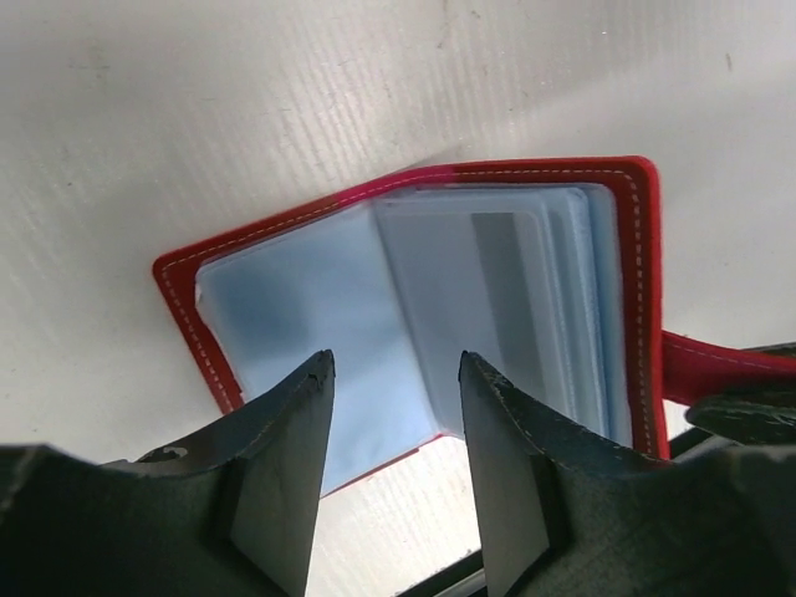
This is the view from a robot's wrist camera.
Does the hand's line of travel pass the wallet near (518,261) at a distance of 0.02 metres or less? Yes or no?
No.

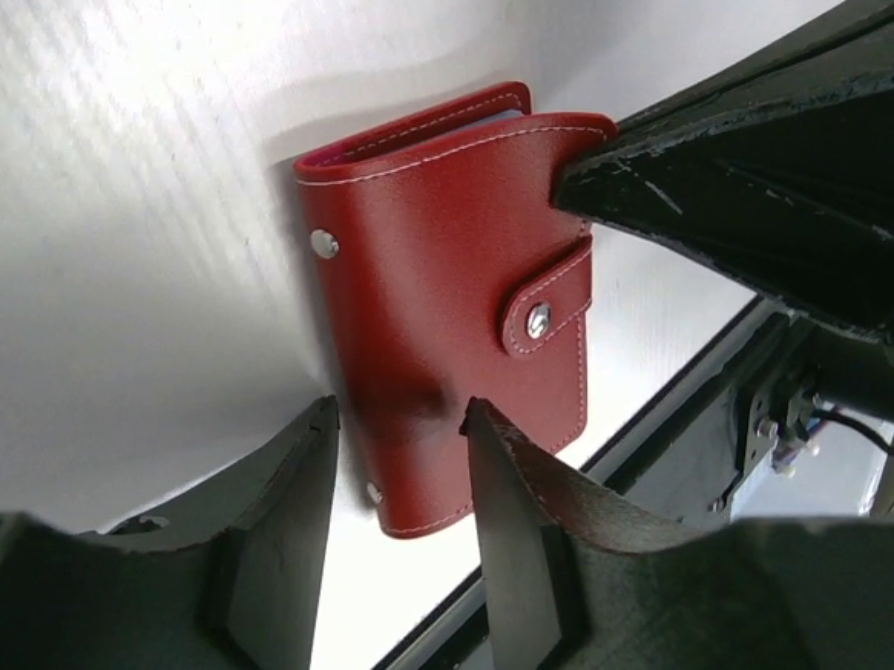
Does the hand's line of travel pass the card holder near (456,278) at a distance of 0.01 metres or less? Yes or no?
No.

